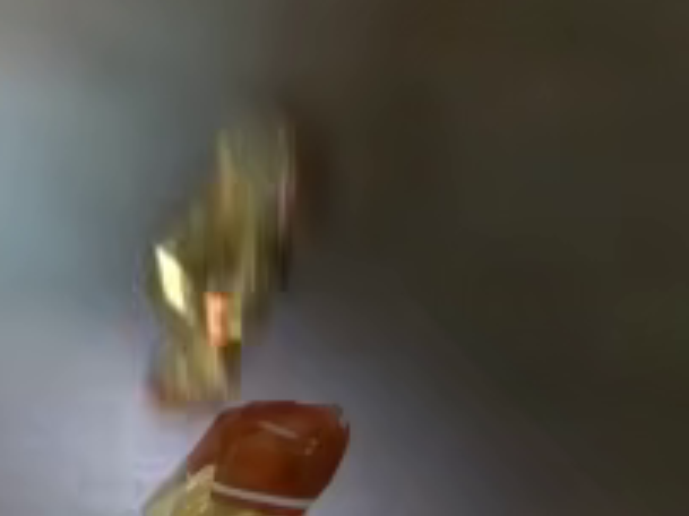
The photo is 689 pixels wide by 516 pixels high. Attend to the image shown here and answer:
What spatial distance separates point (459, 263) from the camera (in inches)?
8.20

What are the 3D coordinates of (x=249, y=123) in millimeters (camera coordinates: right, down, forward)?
(-18, -24, 201)

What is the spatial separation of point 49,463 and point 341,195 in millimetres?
75

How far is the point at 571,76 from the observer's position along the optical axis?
205 mm

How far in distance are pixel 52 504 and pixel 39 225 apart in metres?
0.054

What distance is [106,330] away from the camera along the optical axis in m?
0.204

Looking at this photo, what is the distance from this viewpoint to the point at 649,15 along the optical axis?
0.672 ft

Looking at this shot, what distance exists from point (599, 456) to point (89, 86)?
0.381 feet

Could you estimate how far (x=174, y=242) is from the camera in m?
0.203

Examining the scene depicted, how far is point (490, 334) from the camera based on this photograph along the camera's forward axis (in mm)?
210

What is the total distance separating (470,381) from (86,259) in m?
0.074

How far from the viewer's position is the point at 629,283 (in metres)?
0.211

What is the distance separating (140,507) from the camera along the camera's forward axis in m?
0.208

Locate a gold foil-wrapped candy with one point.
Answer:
(239,473)

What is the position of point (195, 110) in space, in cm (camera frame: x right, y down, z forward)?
(-2.8, -2.7, 20.0)
